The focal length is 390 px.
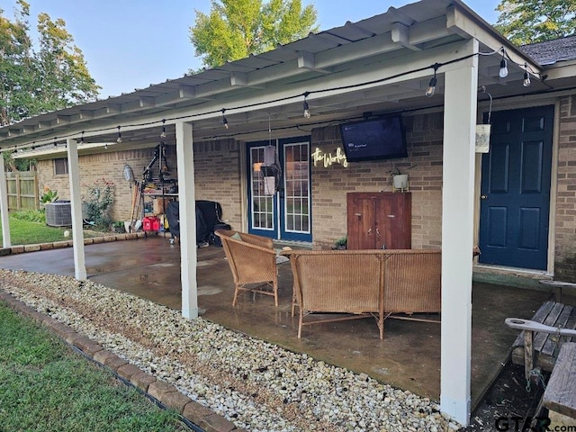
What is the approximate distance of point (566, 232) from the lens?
4.41 m

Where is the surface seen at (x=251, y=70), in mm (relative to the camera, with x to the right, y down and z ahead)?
(-307, -1226, 3260)

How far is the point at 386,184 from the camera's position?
5.89 meters

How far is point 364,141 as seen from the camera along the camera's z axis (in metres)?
5.86

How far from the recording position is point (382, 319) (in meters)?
3.45

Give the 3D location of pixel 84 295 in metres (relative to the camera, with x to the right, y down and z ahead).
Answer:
(-2.69, 1.05, 5.11)

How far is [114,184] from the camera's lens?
38.7 ft

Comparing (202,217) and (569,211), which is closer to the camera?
(569,211)

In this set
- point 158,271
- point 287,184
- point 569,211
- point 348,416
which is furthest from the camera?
point 287,184

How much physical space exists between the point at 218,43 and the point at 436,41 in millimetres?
21404

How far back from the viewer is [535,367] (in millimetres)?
2664

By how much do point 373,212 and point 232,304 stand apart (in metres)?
2.52

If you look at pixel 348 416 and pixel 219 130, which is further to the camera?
pixel 219 130

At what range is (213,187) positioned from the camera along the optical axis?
896 centimetres

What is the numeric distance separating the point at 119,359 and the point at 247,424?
1403 mm

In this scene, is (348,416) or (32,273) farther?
(32,273)

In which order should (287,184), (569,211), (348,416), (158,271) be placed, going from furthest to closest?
1. (287,184)
2. (158,271)
3. (569,211)
4. (348,416)

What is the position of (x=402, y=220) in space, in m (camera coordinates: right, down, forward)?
(1.65, 0.06, 5.57)

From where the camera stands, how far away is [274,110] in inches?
182

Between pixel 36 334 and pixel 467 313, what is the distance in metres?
3.87

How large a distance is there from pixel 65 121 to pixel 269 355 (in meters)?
4.66

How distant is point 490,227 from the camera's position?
513 centimetres

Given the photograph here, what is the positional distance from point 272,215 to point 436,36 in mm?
6053
